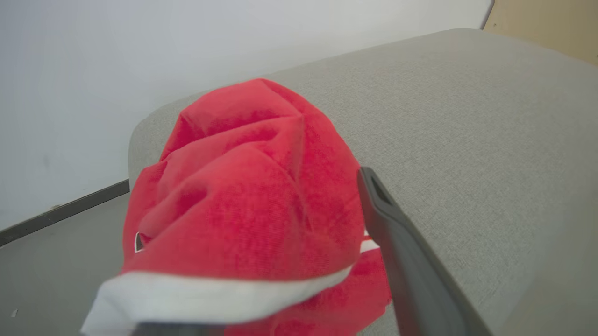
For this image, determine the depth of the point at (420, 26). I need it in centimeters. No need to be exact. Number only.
88

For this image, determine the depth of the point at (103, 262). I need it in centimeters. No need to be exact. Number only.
47

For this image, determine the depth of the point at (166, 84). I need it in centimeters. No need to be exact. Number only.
60

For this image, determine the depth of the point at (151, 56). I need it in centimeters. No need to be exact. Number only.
53

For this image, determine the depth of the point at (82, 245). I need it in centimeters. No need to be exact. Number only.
49

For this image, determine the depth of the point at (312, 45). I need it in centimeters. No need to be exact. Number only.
72

